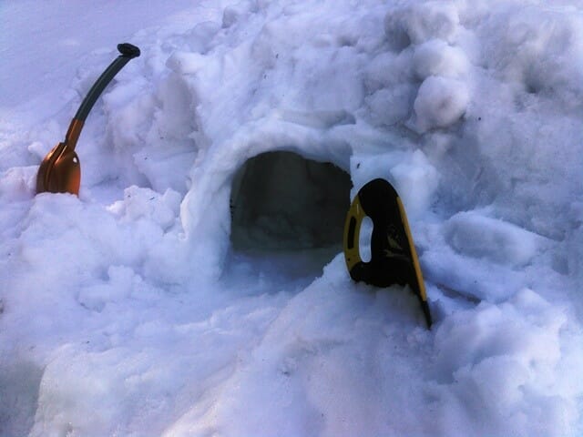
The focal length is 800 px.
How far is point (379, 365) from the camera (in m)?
1.724
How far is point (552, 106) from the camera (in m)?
1.862
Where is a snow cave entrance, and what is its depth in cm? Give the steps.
Location: (289, 209)
Edge pixels: (231, 188), (342, 230)
Apparent size = √((342 - 231)² + (230 - 188)²) = 119 px
Actual size ≈ 42.0 cm
Depth = focal length × actual size / apparent size = 800 × 42.0 / 119 = 282.4 cm
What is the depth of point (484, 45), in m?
1.975
